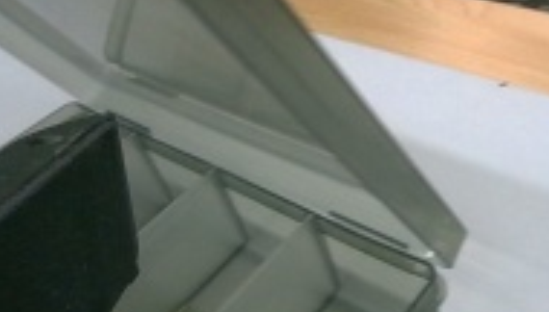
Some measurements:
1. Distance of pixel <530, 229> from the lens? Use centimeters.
23 centimeters
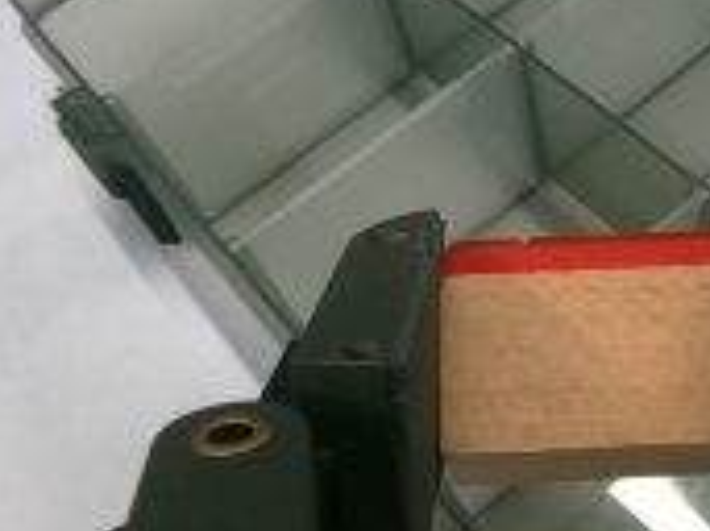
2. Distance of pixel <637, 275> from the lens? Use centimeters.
10 centimeters
